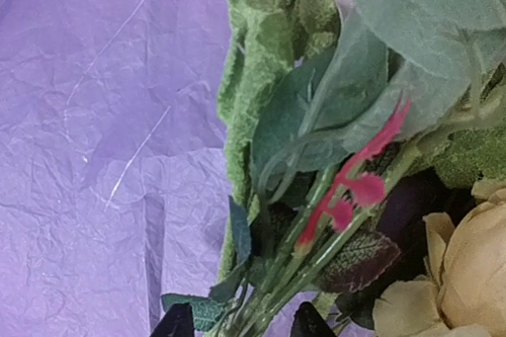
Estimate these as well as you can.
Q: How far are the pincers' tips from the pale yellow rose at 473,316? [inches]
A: ~2.6 inches
